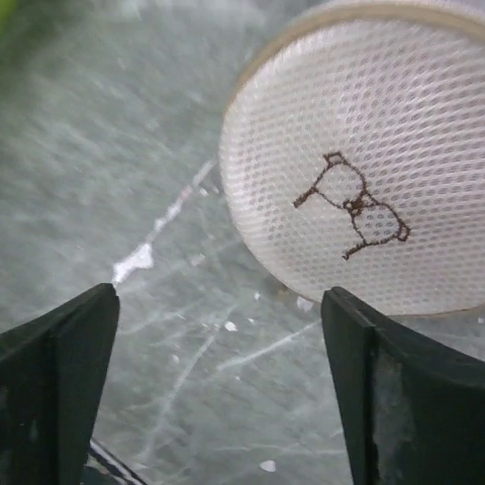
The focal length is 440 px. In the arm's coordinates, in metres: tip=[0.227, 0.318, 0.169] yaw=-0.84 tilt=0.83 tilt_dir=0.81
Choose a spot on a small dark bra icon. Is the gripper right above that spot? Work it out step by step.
Small dark bra icon: pixel (351, 202)
Going straight down, the gripper lands at: (249, 257)
Error right in the picture ≈ 0.055 m
Error up in the picture ≈ 0.034 m
Picture right, in the arm's axes = (cos(yaw), sin(yaw)) = (cos(-0.84), sin(-0.84)) = (0.667, -0.745)
Picture up, in the arm's axes = (-sin(yaw), cos(yaw)) = (0.745, 0.667)
Move = error right × picture right + error up × picture up = 0.055 × (0.667, -0.745) + 0.034 × (0.745, 0.667) = (0.062, -0.018) m
Target = tip + move = (0.227, 0.318) + (0.062, -0.018) = (0.289, 0.300) m
Distance to move = √(0.062² + (-0.018)²) = 0.065 m
Lined up (within 0.02 m)? 0.065 ≥ 0.02, so no
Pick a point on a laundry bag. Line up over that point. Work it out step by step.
Laundry bag: pixel (405, 163)
Going straight down, the gripper lands at: (249, 257)
Error right in the picture ≈ 0.074 m
Error up in the picture ≈ 0.050 m
Picture right, in the arm's axes = (cos(yaw), sin(yaw)) = (cos(-0.84), sin(-0.84)) = (0.667, -0.745)
Picture up, in the arm's axes = (-sin(yaw), cos(yaw)) = (0.745, 0.667)
Move = error right × picture right + error up × picture up = 0.074 × (0.667, -0.745) + 0.050 × (0.745, 0.667) = (0.087, -0.022) m
Target = tip + move = (0.227, 0.318) + (0.087, -0.022) = (0.314, 0.296) m
Distance to move = √(0.087² + (-0.022)²) = 0.090 m
Already lined up (within 0.02 m)? 0.090 ≥ 0.02, so no
